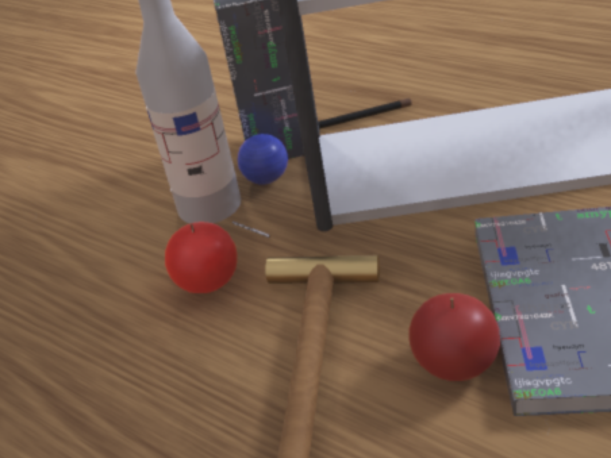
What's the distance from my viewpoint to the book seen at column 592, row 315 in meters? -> 0.728 meters
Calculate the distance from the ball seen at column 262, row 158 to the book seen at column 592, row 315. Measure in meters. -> 0.390 meters
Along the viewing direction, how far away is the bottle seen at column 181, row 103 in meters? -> 0.834 meters
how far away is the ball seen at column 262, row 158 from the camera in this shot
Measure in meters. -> 0.937 meters
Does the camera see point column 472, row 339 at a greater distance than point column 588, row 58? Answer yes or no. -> no
